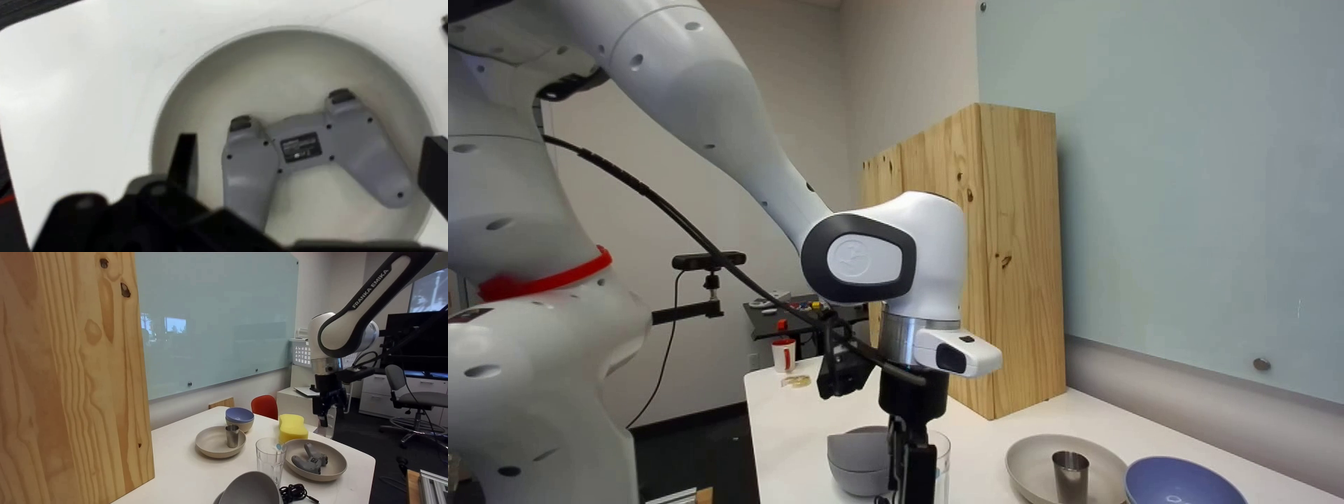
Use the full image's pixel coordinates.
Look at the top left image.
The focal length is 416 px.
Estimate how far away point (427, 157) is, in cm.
15.5
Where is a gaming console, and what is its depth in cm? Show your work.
Position in the image: (307, 150)
Edge pixels: (222, 170), (390, 144)
Apparent size = √((390 − 222)² + (170 − 144)²) = 170 px
True size ≈ 13.1 cm
Depth = focal length × true size ÷ apparent size = 416 × 13.1 ÷ 170 = 32.1 cm
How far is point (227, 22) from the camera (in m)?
0.353
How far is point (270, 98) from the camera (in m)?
0.356
